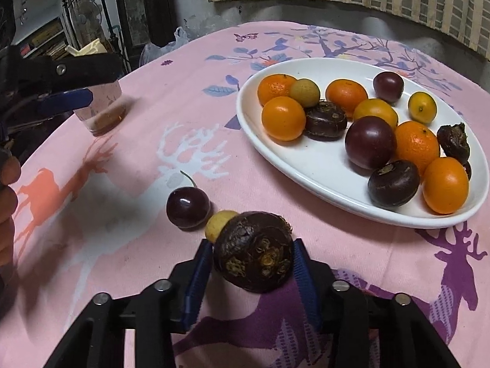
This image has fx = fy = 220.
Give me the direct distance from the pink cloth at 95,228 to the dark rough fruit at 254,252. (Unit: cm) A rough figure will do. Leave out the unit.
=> 14
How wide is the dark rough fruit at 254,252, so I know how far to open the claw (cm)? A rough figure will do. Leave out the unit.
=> 4
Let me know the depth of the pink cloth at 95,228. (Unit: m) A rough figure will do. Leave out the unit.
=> 0.15
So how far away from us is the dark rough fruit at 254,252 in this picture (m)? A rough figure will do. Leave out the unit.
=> 0.10
